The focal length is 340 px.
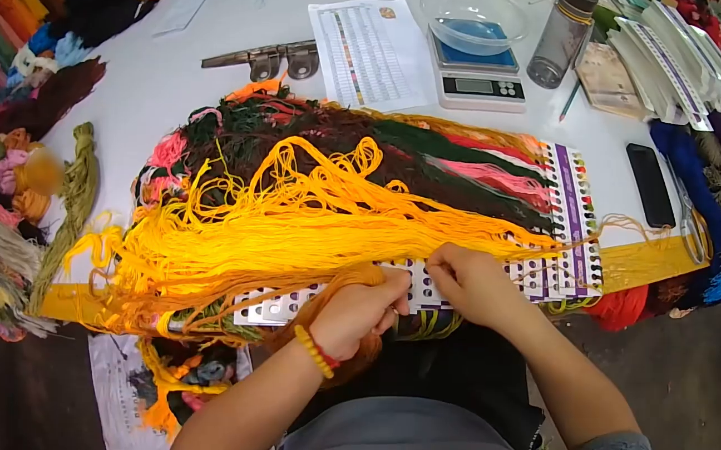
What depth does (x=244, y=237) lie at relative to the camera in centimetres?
39.1

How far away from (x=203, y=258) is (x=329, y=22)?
0.48 metres

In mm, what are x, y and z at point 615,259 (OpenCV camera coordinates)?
(384, 50, 411)

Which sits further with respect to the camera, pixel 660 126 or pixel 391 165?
pixel 660 126

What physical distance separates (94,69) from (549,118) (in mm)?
1091

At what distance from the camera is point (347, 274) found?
1.106ft

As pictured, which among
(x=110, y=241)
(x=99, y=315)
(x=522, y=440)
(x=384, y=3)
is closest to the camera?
(x=522, y=440)

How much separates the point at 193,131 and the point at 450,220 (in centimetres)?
38.2

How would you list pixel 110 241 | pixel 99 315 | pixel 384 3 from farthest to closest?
1. pixel 384 3
2. pixel 110 241
3. pixel 99 315

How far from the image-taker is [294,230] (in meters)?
0.39

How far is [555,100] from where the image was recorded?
1.726 ft

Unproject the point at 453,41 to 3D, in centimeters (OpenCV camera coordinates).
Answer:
(16.2, -32.4, 52.4)

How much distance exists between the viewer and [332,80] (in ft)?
1.77

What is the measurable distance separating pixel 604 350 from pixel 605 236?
0.83 m

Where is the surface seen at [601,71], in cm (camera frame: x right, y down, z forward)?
(49.5, -32.1, 52.5)

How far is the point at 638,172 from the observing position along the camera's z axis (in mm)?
462

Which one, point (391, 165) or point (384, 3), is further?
point (384, 3)

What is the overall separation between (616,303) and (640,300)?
0.226ft

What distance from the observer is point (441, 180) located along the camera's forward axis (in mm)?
421

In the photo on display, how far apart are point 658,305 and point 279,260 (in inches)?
36.04

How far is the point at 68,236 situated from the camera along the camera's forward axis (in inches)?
17.42

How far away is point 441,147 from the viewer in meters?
0.45

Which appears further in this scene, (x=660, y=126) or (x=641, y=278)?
(x=660, y=126)
